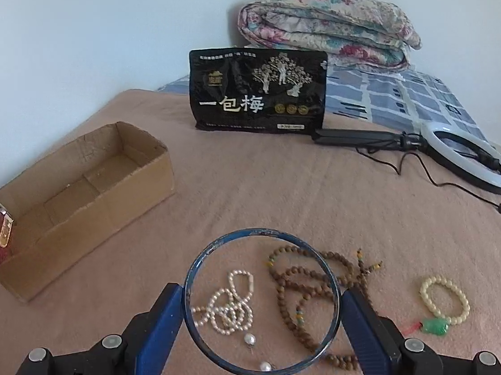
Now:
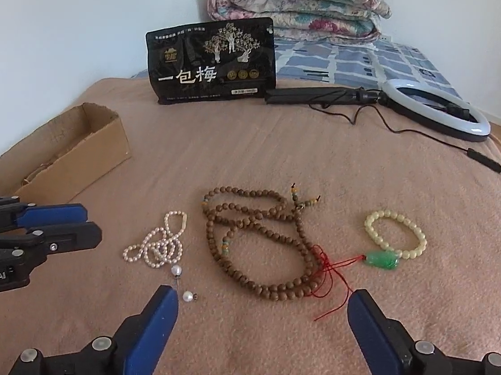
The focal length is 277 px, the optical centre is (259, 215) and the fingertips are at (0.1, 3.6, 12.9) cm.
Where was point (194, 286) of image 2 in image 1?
[269, 356]
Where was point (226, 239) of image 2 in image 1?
[299, 308]
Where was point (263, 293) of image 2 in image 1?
[339, 364]
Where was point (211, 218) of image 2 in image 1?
[282, 283]
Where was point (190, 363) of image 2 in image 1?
out of view
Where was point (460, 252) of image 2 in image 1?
[494, 315]
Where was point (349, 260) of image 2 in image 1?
[409, 328]
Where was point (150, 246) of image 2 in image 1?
[218, 310]
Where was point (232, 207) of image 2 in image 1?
[301, 270]
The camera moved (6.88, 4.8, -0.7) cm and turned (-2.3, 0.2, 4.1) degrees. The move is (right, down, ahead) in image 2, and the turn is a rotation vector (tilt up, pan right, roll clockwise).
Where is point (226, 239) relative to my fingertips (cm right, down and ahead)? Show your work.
Same point in image 1: (299, 308)
Lens distortion: small
Without the rotation = (299, 308) rotated by (2.3, -0.2, -4.1) degrees = (304, 293)
Disparity in x = 304 − 226 = 78 px
Pixels from centre = 304 − 259 = 45 px
Depth = (focal length × move right − pixels from centre × move ahead) ÷ disparity = (277 × 6.88 − 45 × (-0.7)) ÷ 78 = (1905.76 − (-31.5)) ÷ 78 = 1937.26 ÷ 78 = 24.8 cm
Right of the camera = (x − centre x) × depth ÷ focal length = (226 − 259) × 24.8 ÷ 277 = -3.0 cm
Down from the camera = (y − centre y) × depth ÷ focal length = (239 − 215) × 24.8 ÷ 277 = 2.1 cm
From the fingertips = (right, down, depth) − fingertips = (-3.0, 2.1, 24.8) − (0.1, 3.6, 12.9) = (-3.1, -1.5, 11.9) cm
Between the fingers? no
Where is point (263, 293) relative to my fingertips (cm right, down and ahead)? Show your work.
Same point in image 1: (339, 364)
Lens distortion: too large to triangulate
Estimated depth ≈ 20.3 cm
Right of the camera ≈ 0.3 cm
Down from the camera ≈ 5.9 cm
From the fingertips = (right, down, depth) − fingertips = (0.3, 5.9, 20.3) − (0.1, 3.6, 12.9) = (0.2, 2.3, 7.4) cm
Between the fingers? no
